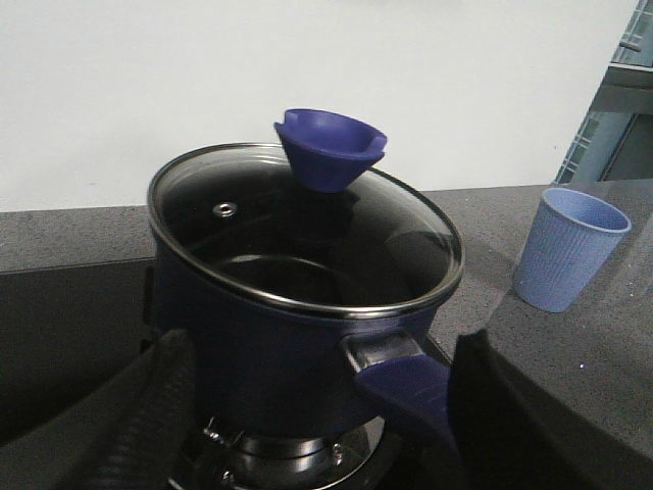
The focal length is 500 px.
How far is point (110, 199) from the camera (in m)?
0.499
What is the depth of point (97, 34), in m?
0.416
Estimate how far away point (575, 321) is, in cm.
47.9
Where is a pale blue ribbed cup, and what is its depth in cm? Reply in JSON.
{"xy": [576, 230], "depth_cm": 43.9}
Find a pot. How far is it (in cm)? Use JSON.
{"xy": [309, 332], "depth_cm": 20.8}
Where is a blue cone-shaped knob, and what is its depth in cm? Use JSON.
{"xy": [328, 160], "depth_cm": 22.7}
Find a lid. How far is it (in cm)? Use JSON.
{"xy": [237, 218], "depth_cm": 23.9}
